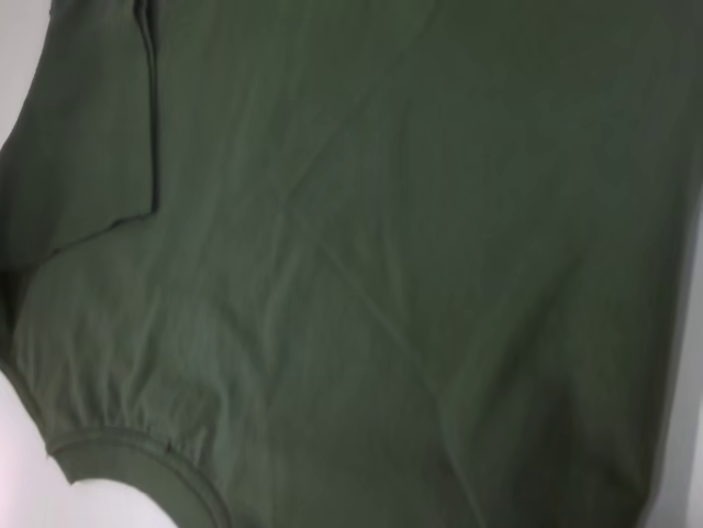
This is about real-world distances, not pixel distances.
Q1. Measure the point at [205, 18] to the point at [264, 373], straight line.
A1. 205 millimeters

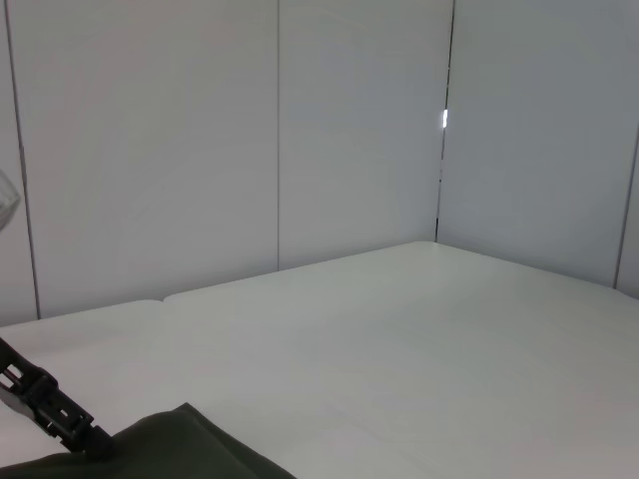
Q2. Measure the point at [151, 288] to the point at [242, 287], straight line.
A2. 132 millimeters

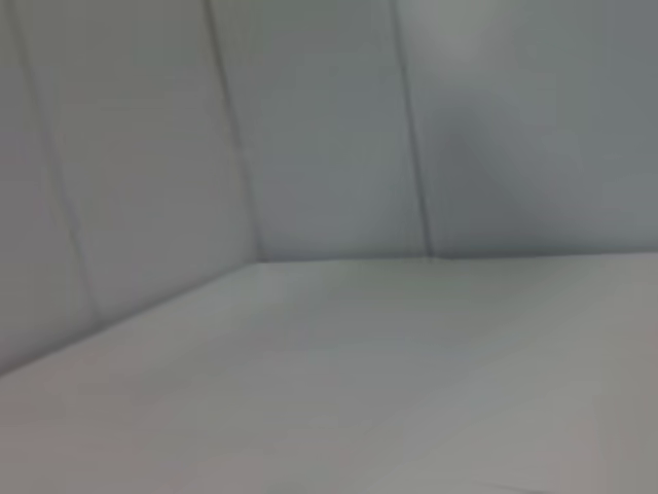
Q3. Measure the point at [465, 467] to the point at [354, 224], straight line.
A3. 700 millimeters

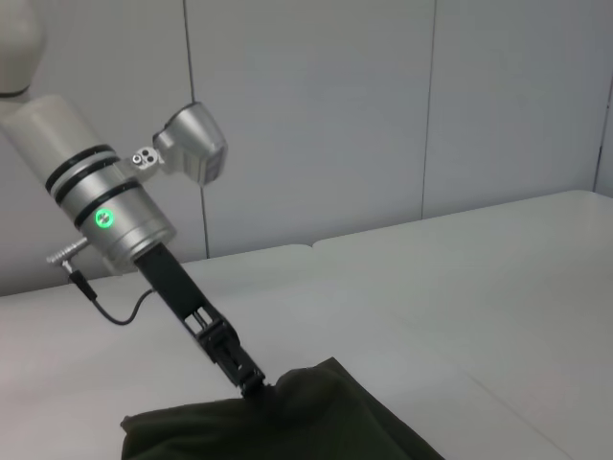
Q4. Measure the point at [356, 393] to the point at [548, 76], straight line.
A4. 712 millimeters

